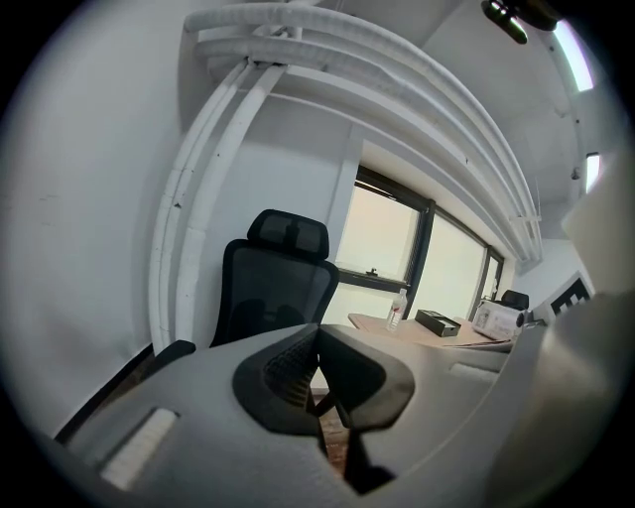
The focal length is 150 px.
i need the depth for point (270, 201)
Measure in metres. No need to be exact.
0.7 m.
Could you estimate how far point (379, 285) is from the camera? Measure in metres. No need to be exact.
1.2 m.
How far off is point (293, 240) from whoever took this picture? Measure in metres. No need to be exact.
0.7 m.
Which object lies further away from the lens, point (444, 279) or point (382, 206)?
Point (444, 279).
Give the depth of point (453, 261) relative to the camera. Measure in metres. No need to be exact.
1.5 m.
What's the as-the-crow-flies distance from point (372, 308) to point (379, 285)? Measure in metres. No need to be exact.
0.2 m.
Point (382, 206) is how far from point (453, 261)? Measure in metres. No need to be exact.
1.3 m.
